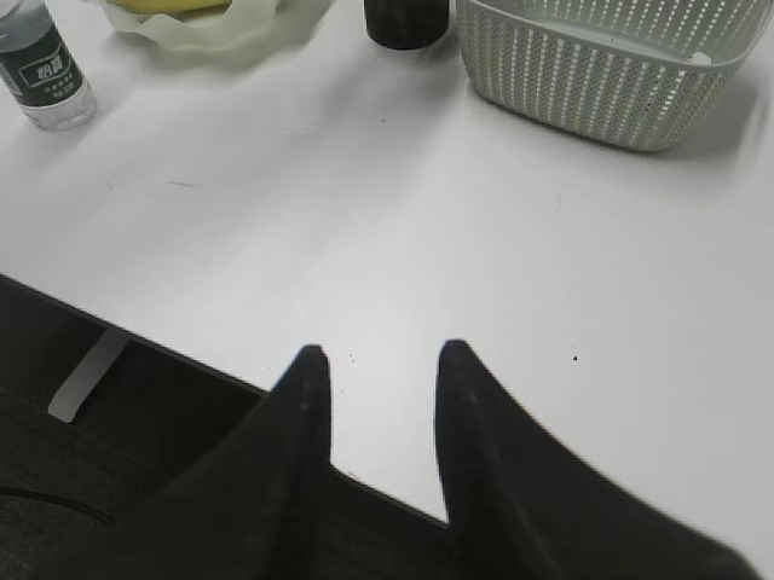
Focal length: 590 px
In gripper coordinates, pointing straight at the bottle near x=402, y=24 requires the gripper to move up.
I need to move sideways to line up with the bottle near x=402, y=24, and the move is 0.024 m to the right.
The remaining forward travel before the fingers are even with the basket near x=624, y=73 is 0.292 m.
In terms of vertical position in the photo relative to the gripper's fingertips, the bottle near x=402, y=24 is further up.
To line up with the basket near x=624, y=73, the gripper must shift right.
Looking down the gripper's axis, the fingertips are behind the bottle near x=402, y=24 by 0.446 m.
